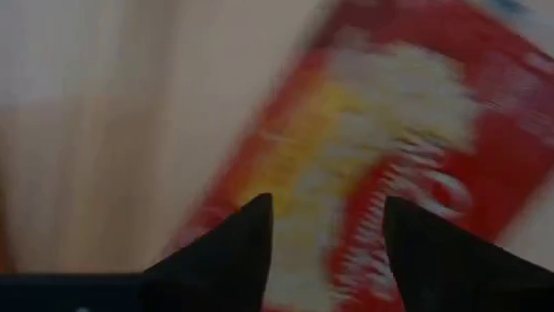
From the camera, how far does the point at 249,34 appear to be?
0.141 m

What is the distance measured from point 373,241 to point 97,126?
0.430ft

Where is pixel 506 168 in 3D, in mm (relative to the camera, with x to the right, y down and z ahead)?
(82, 4, 116)

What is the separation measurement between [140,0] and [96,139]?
6.5 centimetres

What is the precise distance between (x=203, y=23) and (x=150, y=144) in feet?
0.187

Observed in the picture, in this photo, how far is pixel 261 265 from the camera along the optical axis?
86mm

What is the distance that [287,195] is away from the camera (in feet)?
0.455

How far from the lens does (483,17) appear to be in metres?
0.115

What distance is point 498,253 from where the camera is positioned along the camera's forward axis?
6.5 cm

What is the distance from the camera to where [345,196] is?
5.21 inches

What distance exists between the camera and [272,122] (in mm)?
139

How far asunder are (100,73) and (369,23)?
120 mm

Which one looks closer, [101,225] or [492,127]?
[492,127]

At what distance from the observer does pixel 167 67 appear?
151 mm

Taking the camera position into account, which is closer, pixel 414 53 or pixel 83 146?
pixel 414 53

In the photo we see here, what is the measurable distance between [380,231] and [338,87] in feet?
0.190

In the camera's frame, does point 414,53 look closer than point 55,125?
Yes

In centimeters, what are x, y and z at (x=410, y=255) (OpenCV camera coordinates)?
(3.3, 2.5, 8.3)

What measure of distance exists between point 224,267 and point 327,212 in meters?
0.078

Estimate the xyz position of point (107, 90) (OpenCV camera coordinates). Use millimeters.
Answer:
(-76, -29, 160)

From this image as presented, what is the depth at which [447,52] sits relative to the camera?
0.119 m
